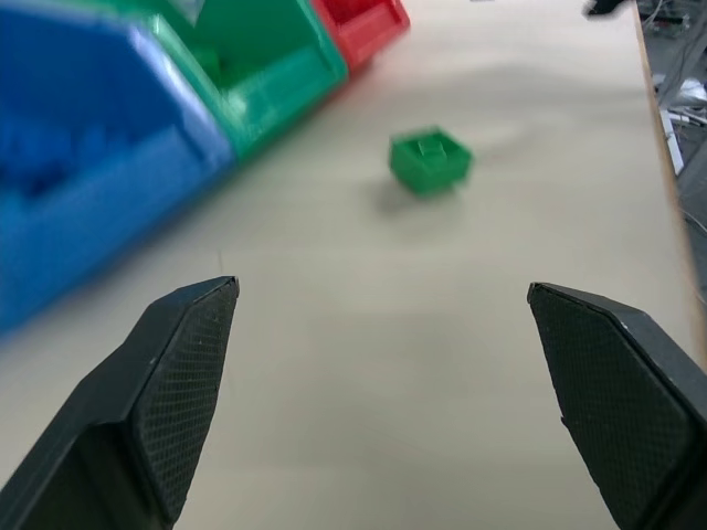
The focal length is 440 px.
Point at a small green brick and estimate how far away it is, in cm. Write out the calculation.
Position in the image: (431, 162)
Edges: (392, 170), (470, 151)
Apparent size = √((470 − 392)² + (170 − 151)²) = 80 px
Real size ≈ 4.2 cm
Distance from the camera = focal length × real size / apparent size = 440 × 4.2 / 80 = 23.1 cm
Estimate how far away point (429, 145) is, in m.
0.23
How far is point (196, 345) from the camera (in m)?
0.08
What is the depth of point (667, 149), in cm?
28.8
